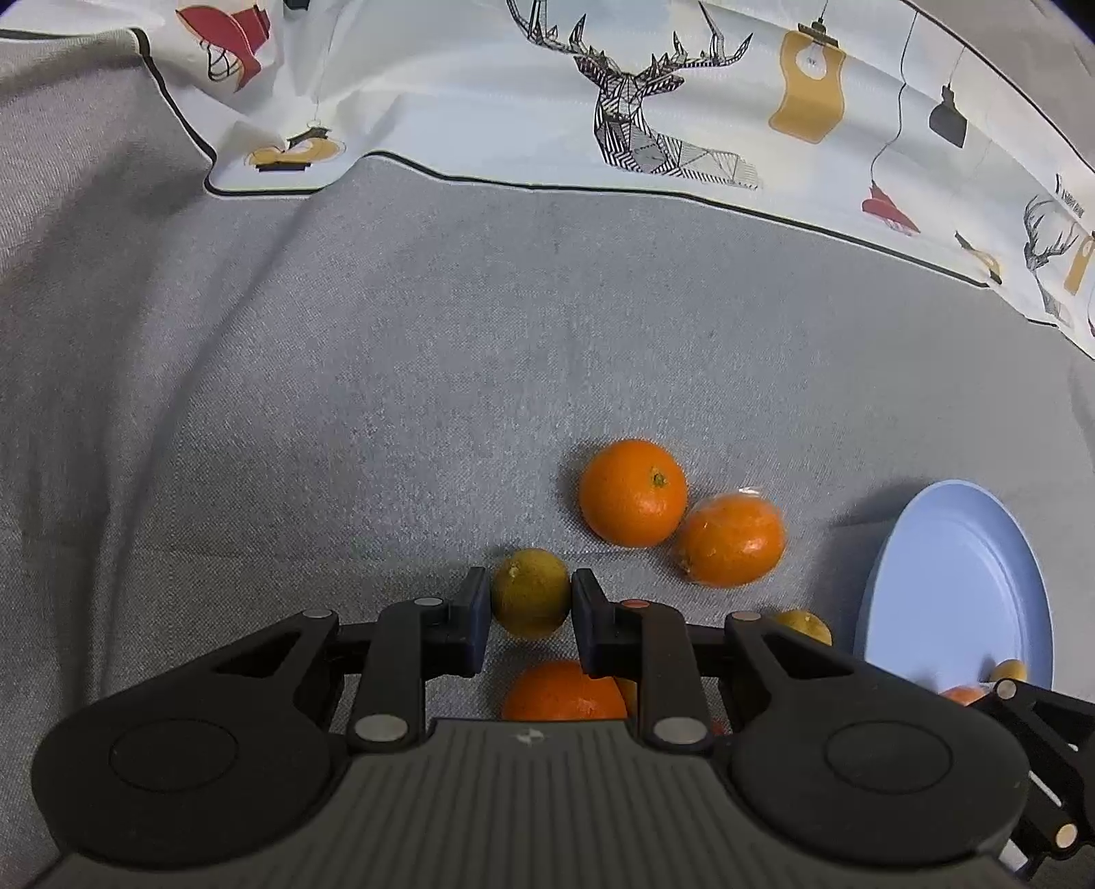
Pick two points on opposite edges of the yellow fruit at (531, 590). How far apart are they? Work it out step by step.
Physical size ≈ 2.7 cm
Edge pixels: (531, 548), (531, 639)
Size in the image = 639 − 548 = 91 px
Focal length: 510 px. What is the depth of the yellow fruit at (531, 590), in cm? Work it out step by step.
Depth = focal length × physical size / size in the image = 510 × 2.7 / 91 = 15.1 cm
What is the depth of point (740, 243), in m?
0.273
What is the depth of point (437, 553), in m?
0.179
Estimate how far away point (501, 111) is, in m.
0.292
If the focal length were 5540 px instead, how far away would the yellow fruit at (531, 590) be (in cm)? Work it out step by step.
Depth = focal length × physical size / size in the image = 5540 × 2.7 / 91 = 164.4 cm
